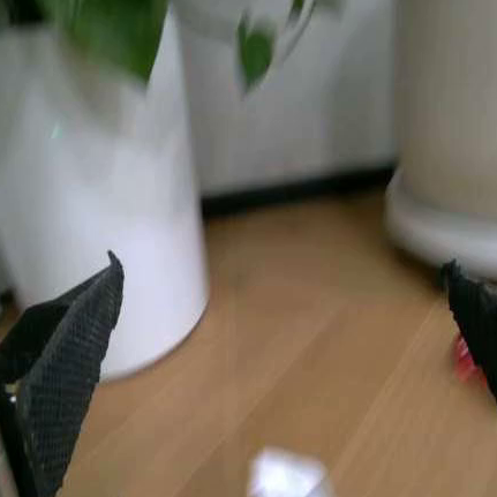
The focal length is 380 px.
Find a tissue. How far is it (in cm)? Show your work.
Position in the image: (287, 481)
Edges: (249, 483), (328, 483)
Apparent size = 328 - 249 = 79 px
Real size ≈ 9.0 cm
Depth = focal length * real size / apparent size = 380 * 9.0 / 79 = 43.3 cm
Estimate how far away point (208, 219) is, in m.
0.949
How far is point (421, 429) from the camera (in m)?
0.454
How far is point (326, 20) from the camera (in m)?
0.907
